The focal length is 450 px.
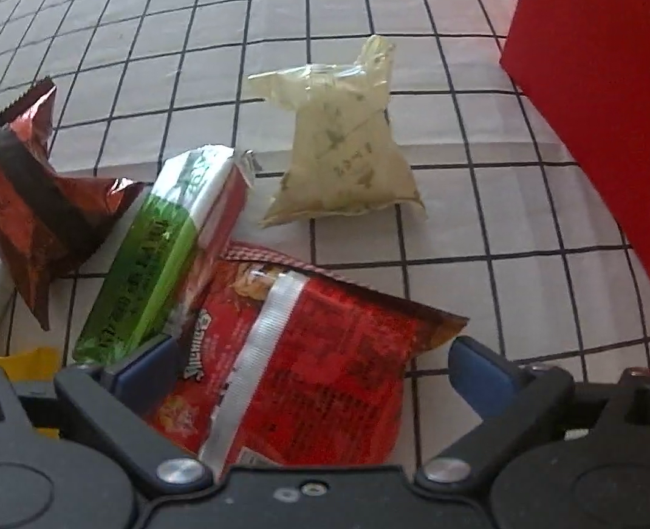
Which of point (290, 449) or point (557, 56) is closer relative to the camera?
point (290, 449)

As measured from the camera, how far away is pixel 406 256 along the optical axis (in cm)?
19.1

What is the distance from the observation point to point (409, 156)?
0.682 ft

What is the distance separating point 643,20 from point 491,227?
0.114 meters

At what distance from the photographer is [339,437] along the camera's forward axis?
134mm

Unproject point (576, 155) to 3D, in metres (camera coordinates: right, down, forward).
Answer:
(0.129, -0.054, 0.202)

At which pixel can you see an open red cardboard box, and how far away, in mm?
(647, 161), 155 mm

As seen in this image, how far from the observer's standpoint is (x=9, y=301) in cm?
18.8

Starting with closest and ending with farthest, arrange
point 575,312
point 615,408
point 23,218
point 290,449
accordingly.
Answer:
point 615,408 → point 290,449 → point 23,218 → point 575,312

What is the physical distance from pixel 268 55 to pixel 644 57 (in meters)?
0.194

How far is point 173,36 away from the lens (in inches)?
9.74

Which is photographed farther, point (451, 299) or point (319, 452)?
point (451, 299)

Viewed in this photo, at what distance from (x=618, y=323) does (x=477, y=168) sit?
101 mm

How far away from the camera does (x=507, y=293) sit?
0.600 feet

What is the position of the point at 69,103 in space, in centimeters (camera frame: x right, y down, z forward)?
(-15.7, -9.6, 23.4)

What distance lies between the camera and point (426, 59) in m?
0.231

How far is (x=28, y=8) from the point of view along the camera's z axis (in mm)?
282

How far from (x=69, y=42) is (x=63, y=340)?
0.704ft

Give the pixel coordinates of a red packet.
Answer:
[314, 368]
